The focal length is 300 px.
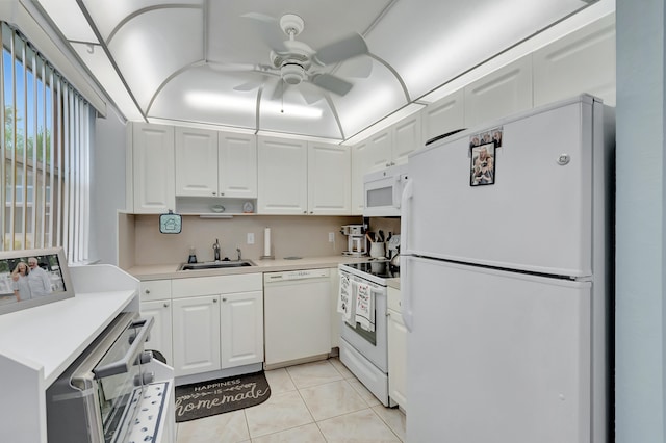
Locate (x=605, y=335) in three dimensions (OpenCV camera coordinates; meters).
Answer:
(0.84, 0.35, 0.94)

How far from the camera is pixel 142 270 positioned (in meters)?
2.47

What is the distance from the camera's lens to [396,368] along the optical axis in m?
2.02

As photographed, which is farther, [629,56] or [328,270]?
[328,270]

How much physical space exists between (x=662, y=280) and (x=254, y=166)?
2707 millimetres

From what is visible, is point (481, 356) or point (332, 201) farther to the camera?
point (332, 201)

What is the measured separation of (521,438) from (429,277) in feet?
2.10

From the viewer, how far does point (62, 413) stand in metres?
0.67

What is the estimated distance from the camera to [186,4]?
4.93ft

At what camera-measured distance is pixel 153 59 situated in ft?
6.21

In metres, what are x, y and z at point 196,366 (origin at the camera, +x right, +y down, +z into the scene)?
(-1.10, 1.17, 2.45)

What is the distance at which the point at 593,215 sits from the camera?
88 cm

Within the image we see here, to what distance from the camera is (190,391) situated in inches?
93.8

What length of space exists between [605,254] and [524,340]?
37cm

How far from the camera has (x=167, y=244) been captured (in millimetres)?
2869

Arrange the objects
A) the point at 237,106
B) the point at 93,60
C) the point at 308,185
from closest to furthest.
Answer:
the point at 93,60 < the point at 237,106 < the point at 308,185

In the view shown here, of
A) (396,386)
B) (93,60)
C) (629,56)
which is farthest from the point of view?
(396,386)

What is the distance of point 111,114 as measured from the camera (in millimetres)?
2236

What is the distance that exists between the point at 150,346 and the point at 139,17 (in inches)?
86.4

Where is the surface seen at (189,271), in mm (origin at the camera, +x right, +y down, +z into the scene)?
(-1148, 405, 2438)

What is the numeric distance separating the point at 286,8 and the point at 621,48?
1.39 meters

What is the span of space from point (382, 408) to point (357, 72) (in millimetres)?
2311
